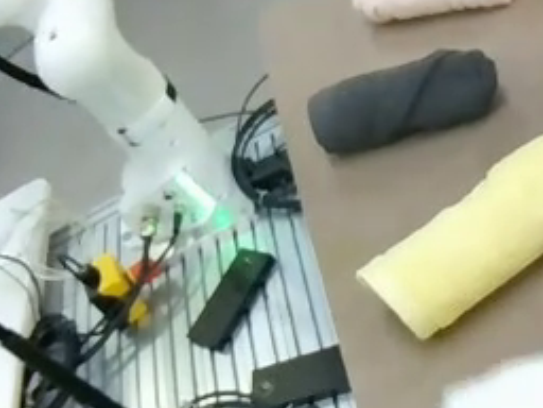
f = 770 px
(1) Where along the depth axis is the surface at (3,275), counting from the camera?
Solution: ~124.7 centimetres
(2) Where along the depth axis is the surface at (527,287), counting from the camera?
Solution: ~64.3 centimetres
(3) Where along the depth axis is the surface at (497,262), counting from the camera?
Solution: ~62.0 centimetres
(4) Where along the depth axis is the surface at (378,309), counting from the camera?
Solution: ~71.4 centimetres
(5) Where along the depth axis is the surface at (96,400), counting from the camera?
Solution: ~83.5 centimetres
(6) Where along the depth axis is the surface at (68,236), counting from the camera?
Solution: ~131.7 centimetres
